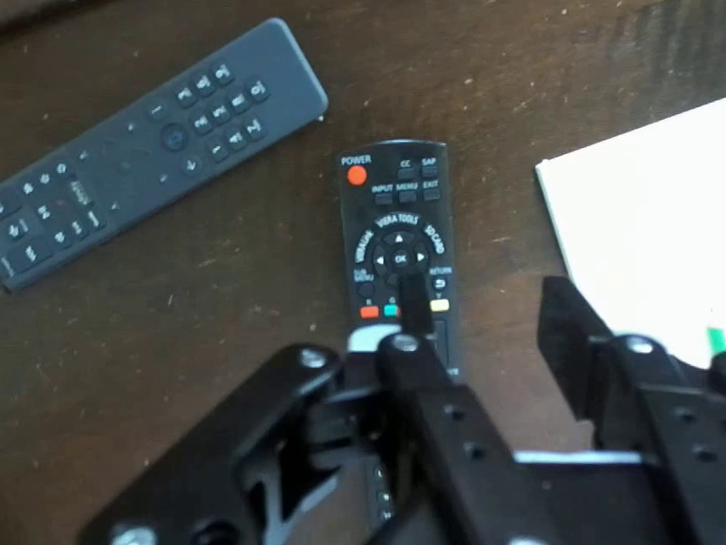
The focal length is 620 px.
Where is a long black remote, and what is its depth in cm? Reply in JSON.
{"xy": [408, 210], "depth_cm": 27.5}
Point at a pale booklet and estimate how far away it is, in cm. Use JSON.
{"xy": [704, 230], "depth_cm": 30.4}
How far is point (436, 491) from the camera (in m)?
0.08
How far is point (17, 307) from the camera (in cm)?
29.9
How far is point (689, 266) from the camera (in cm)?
30.6
